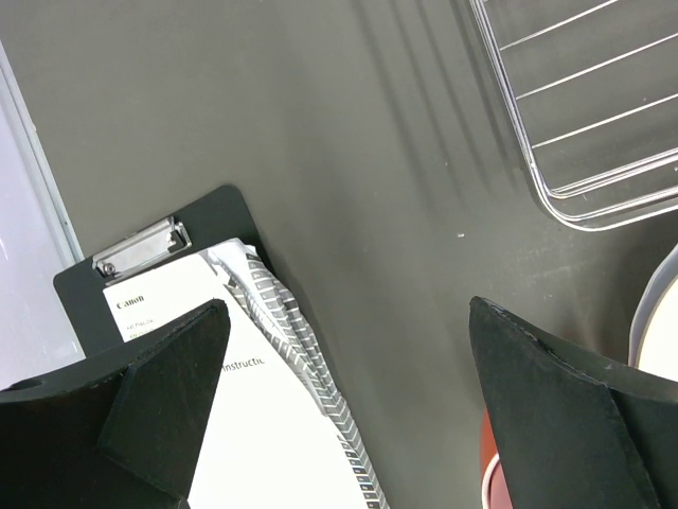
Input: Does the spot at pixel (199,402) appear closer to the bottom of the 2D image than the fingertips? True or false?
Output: true
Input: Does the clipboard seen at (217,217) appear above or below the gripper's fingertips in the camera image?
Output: above
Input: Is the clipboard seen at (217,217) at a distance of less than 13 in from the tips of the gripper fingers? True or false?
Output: true
